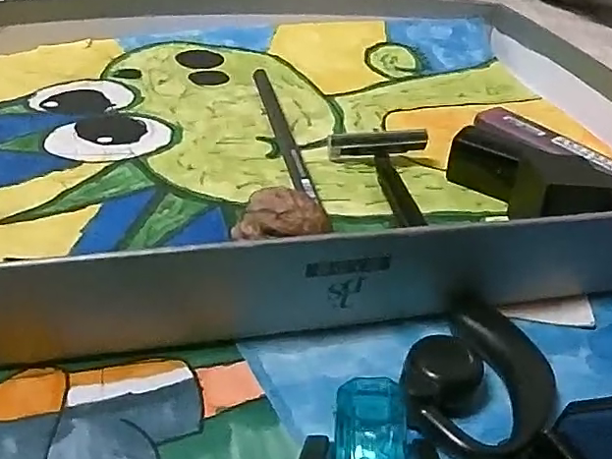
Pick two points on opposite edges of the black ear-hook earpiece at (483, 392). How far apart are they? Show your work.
Actual span ≈ 4.1 cm
Opposite edges: (422, 339), (536, 437)
Span in pixels = √((536 - 422)² + (437 - 339)²) = 150 px
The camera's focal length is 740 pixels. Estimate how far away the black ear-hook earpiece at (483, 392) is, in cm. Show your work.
Distance from the camera = focal length × actual span / span in pixels = 740 × 4.1 / 150 = 20.2 cm
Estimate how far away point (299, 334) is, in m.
0.212
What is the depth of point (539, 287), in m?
0.232
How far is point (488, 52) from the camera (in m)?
0.433
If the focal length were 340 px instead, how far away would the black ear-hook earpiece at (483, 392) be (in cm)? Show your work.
Distance from the camera = focal length × actual span / span in pixels = 340 × 4.1 / 150 = 9.3 cm
